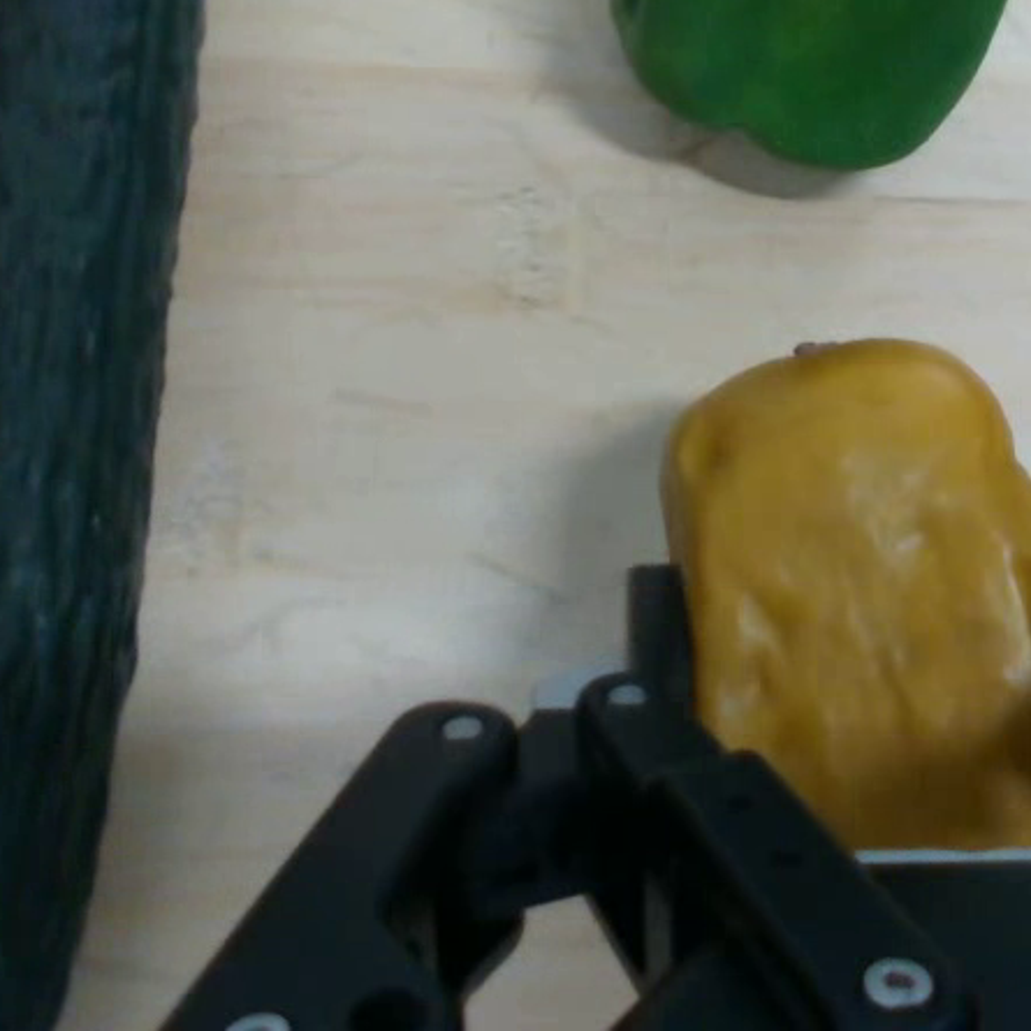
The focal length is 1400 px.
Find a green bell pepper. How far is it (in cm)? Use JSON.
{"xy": [819, 24], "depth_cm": 22.6}
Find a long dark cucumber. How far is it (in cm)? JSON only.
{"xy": [31, 452], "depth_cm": 18.8}
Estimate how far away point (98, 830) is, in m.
0.19
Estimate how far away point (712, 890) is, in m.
0.11
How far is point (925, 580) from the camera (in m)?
0.17
